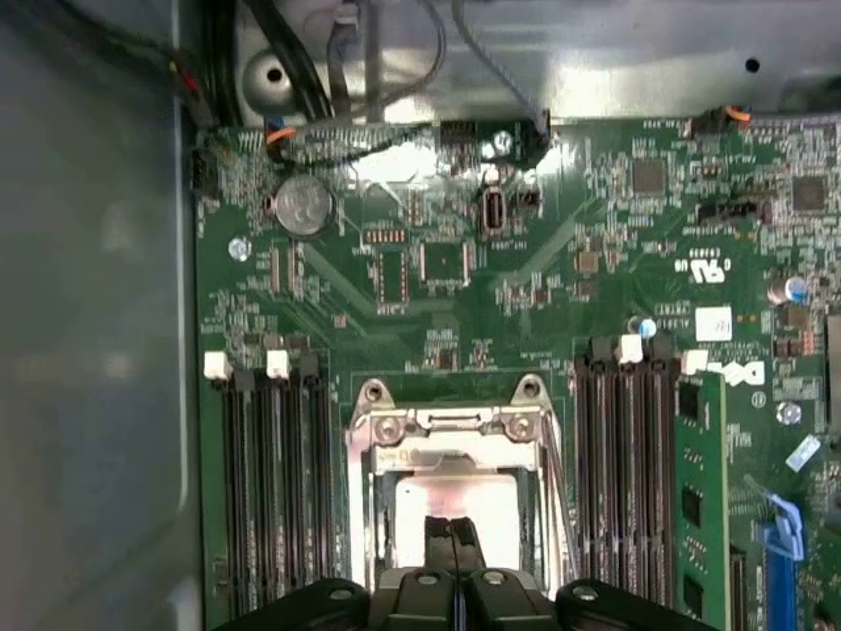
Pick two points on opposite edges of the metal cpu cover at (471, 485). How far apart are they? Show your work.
Real span ≈ 7.5 cm
Edge pixels: (348, 488), (560, 483)
Span in pixels = √((560 - 348)² + (488 - 483)²) = 212 px
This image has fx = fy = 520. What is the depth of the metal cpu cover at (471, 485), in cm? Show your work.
Depth = focal length · real span / span in pixels = 520 · 7.5 / 212 = 18.4 cm
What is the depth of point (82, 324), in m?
0.127
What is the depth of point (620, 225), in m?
0.185
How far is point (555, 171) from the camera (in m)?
0.186
